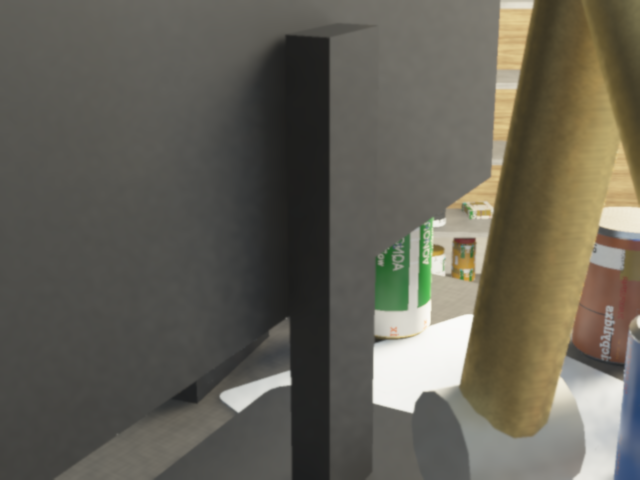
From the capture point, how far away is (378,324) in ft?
2.66

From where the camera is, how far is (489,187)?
3.96 m

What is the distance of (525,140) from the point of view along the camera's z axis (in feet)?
1.22

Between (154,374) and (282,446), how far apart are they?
22.0 centimetres

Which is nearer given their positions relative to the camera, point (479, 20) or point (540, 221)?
point (540, 221)

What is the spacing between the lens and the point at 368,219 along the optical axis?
548mm

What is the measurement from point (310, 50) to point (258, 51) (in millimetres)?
28

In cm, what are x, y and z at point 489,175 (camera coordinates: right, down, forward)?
(13.8, -5.2, 80.6)

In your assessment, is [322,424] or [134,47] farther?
[322,424]

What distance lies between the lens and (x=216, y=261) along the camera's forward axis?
1.533ft

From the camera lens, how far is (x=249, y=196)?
48.5cm

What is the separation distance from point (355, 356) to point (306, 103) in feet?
0.50

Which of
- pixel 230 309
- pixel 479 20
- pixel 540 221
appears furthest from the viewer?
pixel 479 20

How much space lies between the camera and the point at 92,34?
369 mm

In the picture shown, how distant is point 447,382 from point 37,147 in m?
0.46

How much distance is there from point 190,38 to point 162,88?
2.8 centimetres

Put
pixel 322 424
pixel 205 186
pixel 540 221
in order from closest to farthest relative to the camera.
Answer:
pixel 540 221, pixel 205 186, pixel 322 424

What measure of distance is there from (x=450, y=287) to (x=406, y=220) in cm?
28.0

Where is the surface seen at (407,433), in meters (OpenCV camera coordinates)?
(0.058, 0.127, 0.653)

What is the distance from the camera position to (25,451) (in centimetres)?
37.2

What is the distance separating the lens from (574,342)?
79.7 cm

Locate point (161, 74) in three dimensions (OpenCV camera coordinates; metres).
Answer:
(-0.065, -0.068, 0.409)
